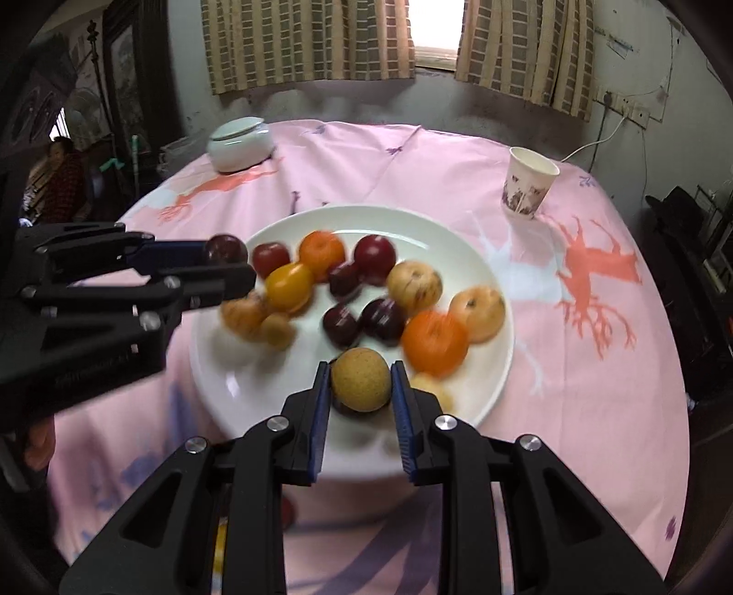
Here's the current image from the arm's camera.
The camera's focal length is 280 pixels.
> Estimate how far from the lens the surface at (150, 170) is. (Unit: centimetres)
around 113.5 centimetres
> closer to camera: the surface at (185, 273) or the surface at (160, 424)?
the surface at (185, 273)
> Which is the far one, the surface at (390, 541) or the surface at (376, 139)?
the surface at (376, 139)
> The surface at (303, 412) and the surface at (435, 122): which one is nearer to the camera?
the surface at (303, 412)
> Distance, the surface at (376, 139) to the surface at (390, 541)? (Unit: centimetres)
around 58.1 centimetres
